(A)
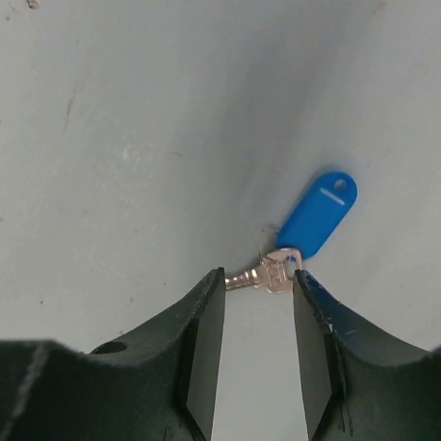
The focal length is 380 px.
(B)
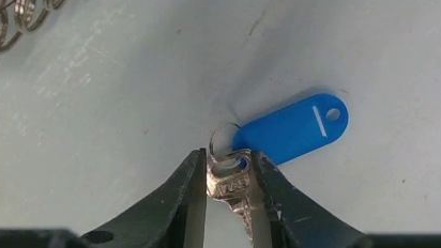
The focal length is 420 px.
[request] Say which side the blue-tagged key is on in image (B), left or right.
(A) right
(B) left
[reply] A
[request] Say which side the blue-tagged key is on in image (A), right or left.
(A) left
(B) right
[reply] B
